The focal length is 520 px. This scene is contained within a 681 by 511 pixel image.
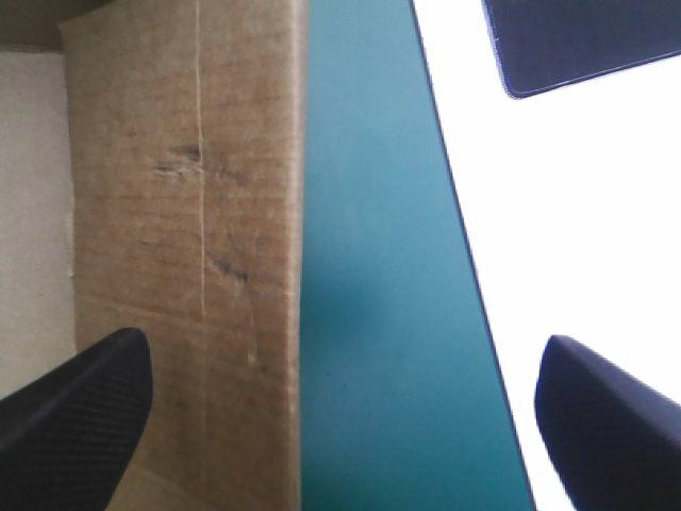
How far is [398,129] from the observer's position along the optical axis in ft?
0.749

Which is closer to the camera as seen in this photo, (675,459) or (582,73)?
(675,459)

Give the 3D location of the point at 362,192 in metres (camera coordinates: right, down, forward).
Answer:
(0.010, -0.017, 0.228)

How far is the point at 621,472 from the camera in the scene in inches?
3.54

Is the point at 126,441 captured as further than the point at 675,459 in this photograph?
Yes

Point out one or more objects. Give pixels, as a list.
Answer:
- raised wall [181, 213]

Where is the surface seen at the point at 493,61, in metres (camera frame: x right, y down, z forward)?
(0.067, -0.074, 0.231)

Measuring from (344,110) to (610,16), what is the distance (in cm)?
12.4

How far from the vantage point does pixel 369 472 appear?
0.230 metres

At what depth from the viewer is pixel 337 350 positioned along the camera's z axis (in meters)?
0.227

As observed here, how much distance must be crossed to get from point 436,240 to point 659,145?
109mm

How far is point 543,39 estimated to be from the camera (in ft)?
0.763

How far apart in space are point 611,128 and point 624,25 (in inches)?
1.77

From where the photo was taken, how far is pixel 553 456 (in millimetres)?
114

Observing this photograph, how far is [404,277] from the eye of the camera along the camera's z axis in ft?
0.755

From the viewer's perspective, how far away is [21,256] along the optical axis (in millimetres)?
199

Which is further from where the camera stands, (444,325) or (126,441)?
(444,325)
